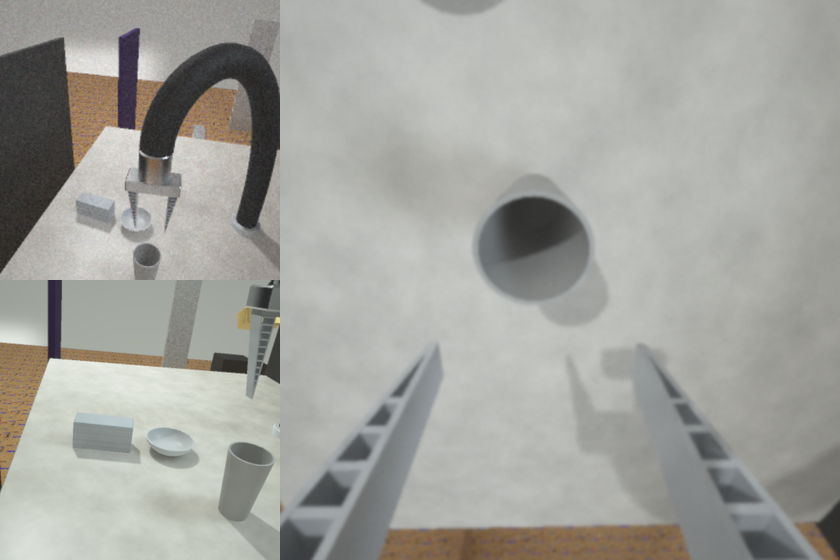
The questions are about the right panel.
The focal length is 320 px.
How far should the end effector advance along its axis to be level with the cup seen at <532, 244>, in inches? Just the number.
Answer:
6.5
